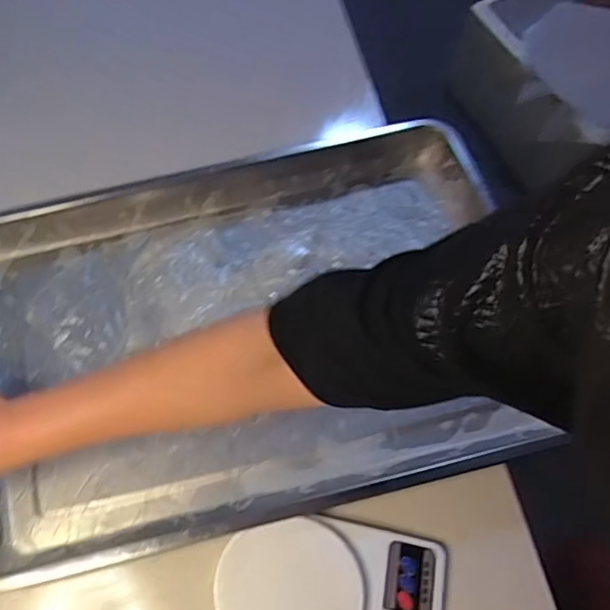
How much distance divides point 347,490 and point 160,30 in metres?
0.87

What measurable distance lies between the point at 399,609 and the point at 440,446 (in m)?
0.16

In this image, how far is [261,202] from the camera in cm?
67.8

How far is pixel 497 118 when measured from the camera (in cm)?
177.6

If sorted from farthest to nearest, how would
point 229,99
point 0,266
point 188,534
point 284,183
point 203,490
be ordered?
1. point 229,99
2. point 284,183
3. point 0,266
4. point 203,490
5. point 188,534

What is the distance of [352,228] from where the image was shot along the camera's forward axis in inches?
26.31

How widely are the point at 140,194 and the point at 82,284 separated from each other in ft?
0.43

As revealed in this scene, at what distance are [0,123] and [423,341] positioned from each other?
0.93m

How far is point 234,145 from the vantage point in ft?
3.86

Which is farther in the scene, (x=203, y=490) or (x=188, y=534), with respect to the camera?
(x=203, y=490)

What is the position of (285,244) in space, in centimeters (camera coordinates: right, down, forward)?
(-2.5, -6.8, 64.3)

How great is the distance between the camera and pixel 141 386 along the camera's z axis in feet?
1.23

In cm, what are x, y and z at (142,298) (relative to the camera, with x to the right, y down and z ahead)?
(-18.1, -0.6, 58.0)

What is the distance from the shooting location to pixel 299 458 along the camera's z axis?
0.53 m

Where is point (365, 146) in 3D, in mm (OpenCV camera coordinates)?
(69, -190, 696)

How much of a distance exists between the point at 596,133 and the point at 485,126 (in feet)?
0.94

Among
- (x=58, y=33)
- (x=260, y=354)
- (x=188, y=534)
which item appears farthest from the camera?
(x=58, y=33)

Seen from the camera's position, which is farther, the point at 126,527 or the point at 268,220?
the point at 268,220

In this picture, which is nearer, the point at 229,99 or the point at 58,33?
the point at 58,33

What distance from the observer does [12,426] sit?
15.19 inches

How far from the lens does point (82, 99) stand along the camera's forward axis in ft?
3.29

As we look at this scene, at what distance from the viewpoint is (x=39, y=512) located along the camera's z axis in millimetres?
474

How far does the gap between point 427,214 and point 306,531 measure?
40.3 cm
